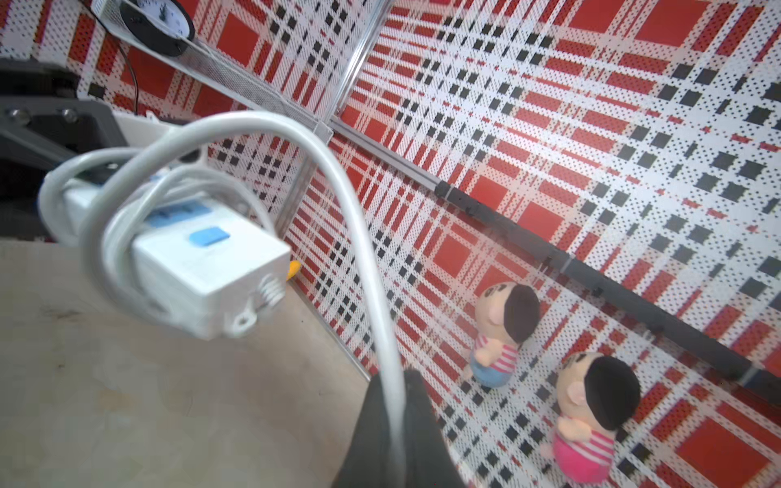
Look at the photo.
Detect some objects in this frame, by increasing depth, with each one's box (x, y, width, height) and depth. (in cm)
- plush doll: [541, 353, 99, 131]; 38.4 cm
- round analog clock: [120, 0, 75, 57]; 43.5 cm
- plush doll: [464, 283, 76, 105]; 43.9 cm

